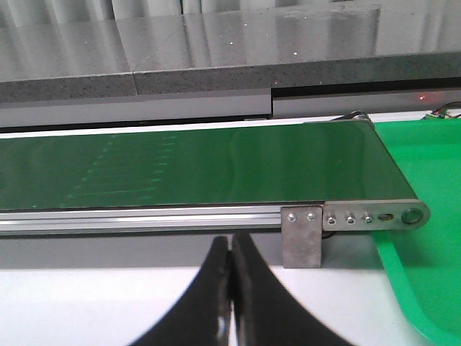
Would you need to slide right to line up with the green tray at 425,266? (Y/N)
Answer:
Y
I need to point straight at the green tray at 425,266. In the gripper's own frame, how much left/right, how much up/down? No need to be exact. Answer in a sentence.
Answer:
The alignment correction needed for the green tray at 425,266 in the end effector's frame is 0.16 metres to the right and 0.11 metres down.
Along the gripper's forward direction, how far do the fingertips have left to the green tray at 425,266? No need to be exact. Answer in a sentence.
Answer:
The along-axis distance from the fingertips to the green tray at 425,266 works out to 0.15 metres.
